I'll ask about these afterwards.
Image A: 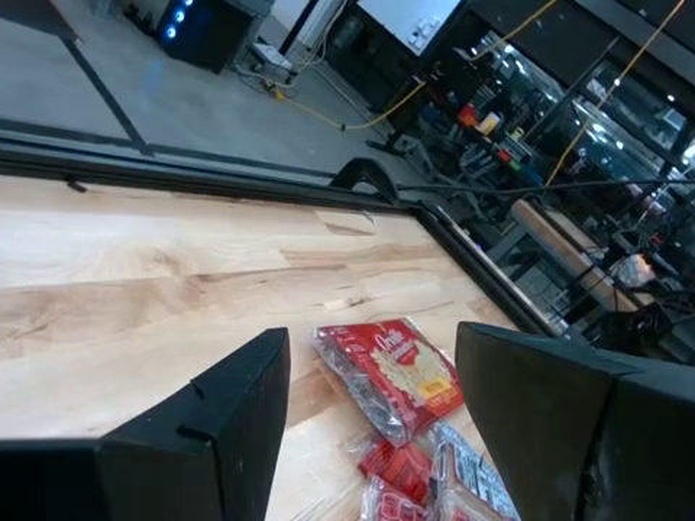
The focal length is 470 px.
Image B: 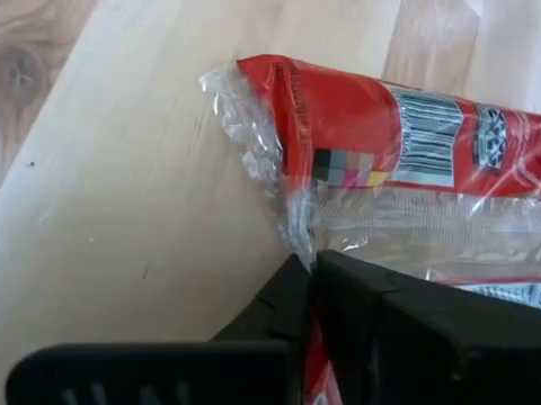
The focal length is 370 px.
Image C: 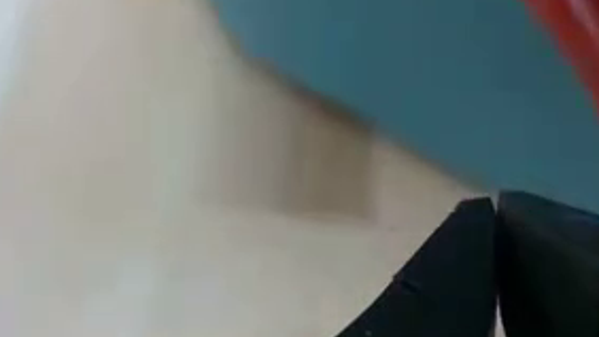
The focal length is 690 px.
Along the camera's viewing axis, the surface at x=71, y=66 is 0.20 m out.
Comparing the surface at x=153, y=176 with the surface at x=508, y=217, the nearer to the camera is the surface at x=508, y=217.
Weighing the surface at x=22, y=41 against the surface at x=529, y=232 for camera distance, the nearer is the surface at x=529, y=232.
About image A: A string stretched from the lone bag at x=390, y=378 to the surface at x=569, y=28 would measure 3.90 m.
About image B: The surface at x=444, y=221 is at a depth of 0.12 m.
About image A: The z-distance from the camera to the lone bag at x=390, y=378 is 0.38 m.
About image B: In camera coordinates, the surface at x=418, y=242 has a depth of 0.12 m.
